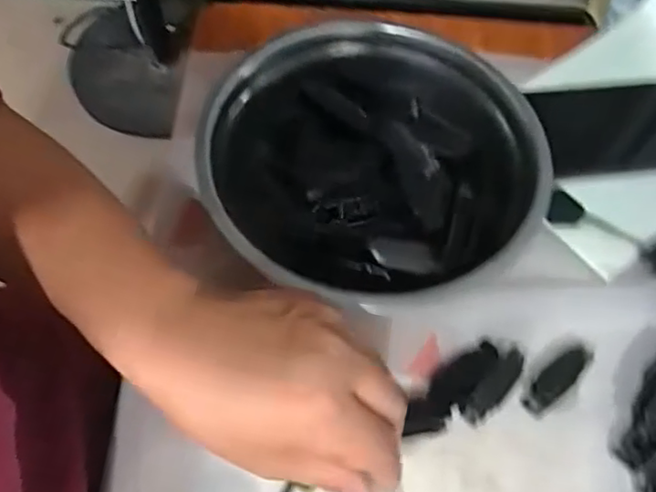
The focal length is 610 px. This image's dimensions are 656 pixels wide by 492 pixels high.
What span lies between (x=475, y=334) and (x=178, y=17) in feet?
3.310

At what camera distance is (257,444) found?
24.1 cm

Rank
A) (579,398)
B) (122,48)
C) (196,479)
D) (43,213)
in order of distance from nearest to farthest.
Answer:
(43,213) < (196,479) < (579,398) < (122,48)

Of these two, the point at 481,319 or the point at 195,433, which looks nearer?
the point at 195,433

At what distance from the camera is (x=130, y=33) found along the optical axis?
3.806 feet

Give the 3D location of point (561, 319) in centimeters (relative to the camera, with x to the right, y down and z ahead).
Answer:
(14.2, 4.4, 36.9)

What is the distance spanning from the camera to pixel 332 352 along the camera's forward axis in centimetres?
23.8

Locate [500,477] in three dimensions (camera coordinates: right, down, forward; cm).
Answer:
(9.4, 12.7, 33.3)

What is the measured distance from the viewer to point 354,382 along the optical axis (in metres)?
0.243

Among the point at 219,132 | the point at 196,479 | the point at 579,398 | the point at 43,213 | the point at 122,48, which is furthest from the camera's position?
the point at 122,48

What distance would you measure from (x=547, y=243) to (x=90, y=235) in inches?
10.89

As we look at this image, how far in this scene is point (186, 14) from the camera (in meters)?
1.158

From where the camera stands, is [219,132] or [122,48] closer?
[219,132]

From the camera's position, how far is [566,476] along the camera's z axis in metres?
0.334

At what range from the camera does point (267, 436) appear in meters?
0.238

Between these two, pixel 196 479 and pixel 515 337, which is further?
pixel 515 337

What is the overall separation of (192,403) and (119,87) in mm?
1070

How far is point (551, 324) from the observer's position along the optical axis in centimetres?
36.9

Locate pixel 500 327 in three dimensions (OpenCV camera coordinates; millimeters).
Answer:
(104, 49, 368)

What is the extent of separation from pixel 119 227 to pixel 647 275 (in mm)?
319

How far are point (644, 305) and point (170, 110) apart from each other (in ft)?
3.249

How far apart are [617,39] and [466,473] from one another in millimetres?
344

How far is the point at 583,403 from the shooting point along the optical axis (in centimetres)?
35.2
